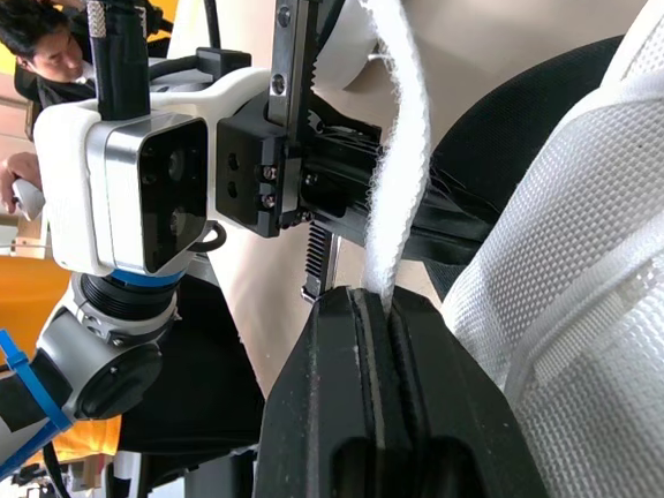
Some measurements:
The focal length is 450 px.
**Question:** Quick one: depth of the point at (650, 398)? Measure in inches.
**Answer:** Approximately 2.6 inches.

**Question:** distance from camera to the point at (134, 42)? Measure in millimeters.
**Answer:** Estimated at 121 millimeters.

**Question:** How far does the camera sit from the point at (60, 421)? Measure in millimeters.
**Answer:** It's 269 millimeters away.

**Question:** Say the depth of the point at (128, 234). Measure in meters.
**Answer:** The depth is 0.124 meters.

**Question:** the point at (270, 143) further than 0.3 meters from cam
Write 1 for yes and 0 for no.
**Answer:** 0

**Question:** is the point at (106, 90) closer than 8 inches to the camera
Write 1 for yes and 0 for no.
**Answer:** 1

